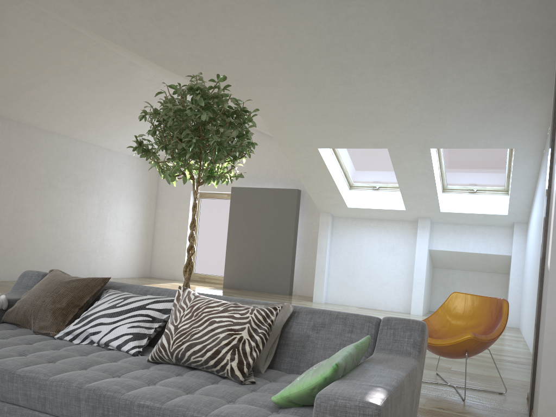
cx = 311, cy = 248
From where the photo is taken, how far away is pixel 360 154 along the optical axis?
774cm

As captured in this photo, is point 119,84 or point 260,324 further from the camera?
point 119,84

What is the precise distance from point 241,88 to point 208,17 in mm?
1129

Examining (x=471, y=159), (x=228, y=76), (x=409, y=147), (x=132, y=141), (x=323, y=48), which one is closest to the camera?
(x=323, y=48)

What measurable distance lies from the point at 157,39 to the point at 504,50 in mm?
3875

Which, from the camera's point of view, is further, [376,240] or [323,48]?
[376,240]

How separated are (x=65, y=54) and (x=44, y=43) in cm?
34

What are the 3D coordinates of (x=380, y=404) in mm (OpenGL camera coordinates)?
(200, -453, -1400)

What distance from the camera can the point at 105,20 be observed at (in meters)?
5.59

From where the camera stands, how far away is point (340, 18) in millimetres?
4824

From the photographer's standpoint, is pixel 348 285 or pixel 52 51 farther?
pixel 348 285

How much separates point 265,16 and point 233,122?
98.1 inches

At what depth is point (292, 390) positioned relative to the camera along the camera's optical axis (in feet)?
5.40

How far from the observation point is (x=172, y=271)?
11.6m

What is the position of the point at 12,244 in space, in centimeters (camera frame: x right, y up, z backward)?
(-522, 7, -842)

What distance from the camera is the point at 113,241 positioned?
1060 cm

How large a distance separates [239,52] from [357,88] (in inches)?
56.3

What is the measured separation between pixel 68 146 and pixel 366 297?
21.1 feet

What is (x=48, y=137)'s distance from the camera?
8905 mm

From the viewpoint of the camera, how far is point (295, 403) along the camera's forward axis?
168 cm

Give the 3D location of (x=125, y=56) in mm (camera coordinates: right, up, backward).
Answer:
(-2760, 2851, -7144)

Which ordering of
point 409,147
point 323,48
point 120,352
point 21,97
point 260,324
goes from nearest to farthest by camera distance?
point 260,324 < point 120,352 < point 323,48 < point 409,147 < point 21,97

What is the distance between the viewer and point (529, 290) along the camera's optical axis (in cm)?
650
